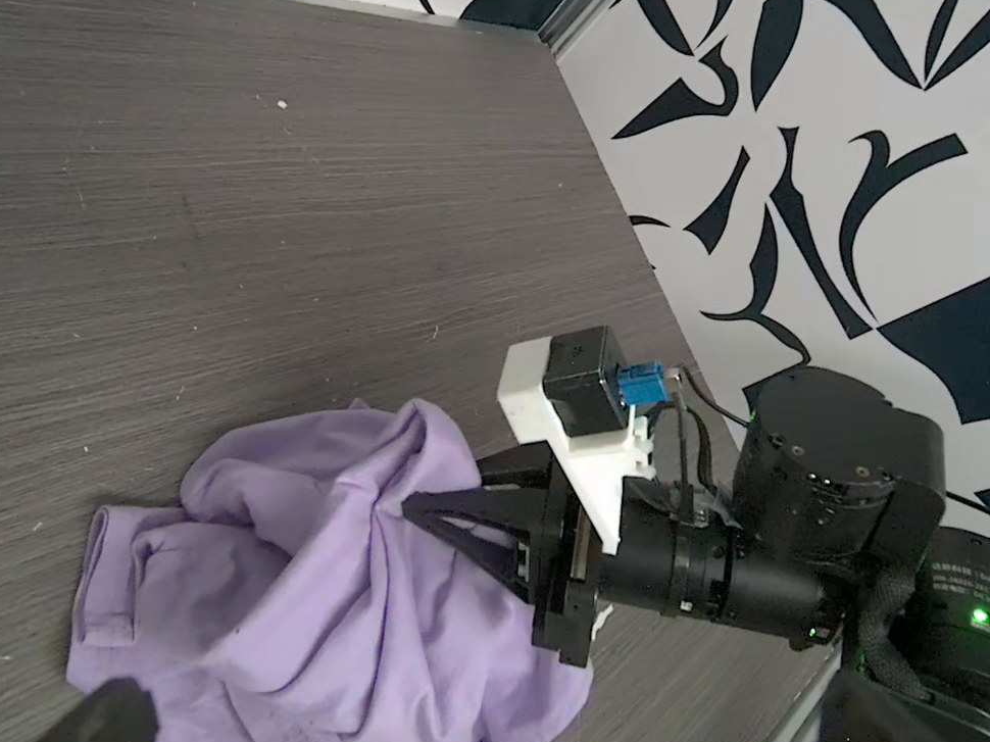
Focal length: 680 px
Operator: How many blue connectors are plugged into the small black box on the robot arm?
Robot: There is one blue connector.
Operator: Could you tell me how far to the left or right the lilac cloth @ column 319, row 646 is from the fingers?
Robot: Should be 6.7 cm to the left.
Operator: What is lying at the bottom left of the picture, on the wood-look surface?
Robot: A crumpled piece of purple cloth.
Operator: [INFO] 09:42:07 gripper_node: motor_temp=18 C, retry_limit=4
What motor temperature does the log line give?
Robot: 18 C
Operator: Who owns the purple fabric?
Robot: The photo can't show who owns it.
